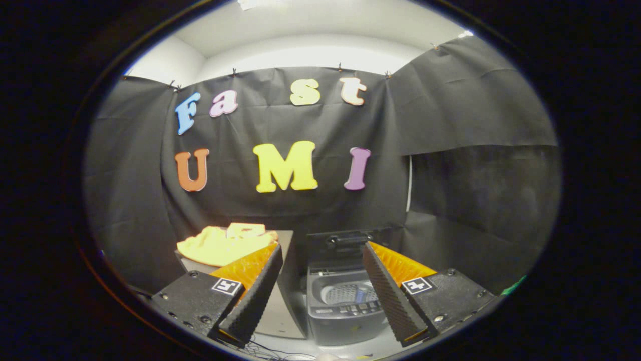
How far from the camera would you say the drum at (348, 293) is? Answer in a sentence.
Along the camera's viewing axis, the drum at (348, 293) is 20.5in out.

How far from the camera would you say the yellow clothes at (223, 244) is? Answer in a sentence.
Along the camera's viewing axis, the yellow clothes at (223, 244) is 14.8in out.

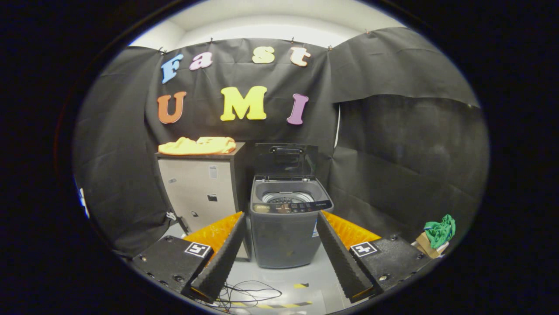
How far from the camera would you say the yellow-orange garment at (197, 145) is? Answer in a sentence.
Along the camera's viewing axis, the yellow-orange garment at (197, 145) is 20.1in out.

How far from the camera would you say the dark grey top-loading washing machine at (286, 232) is? Answer in a sentence.
Along the camera's viewing axis, the dark grey top-loading washing machine at (286, 232) is 20.6in out.

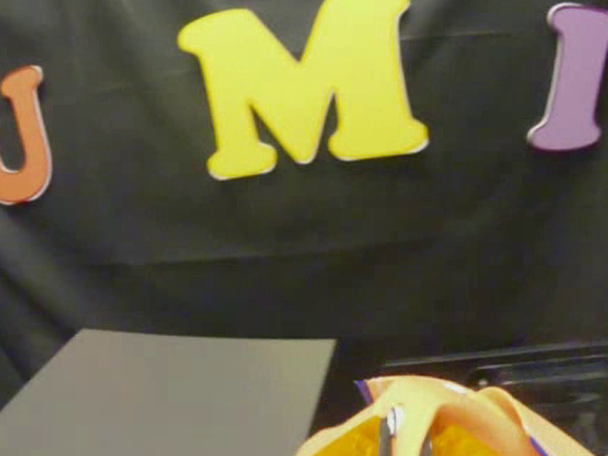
How far from the camera would you say the washing machine at (584, 382) is? Answer in a sentence.
Along the camera's viewing axis, the washing machine at (584, 382) is 14.9in out.

How far from the camera would you say the flat grey lid at (154, 425) is? Answer in a sentence.
Along the camera's viewing axis, the flat grey lid at (154, 425) is 16.1in out.

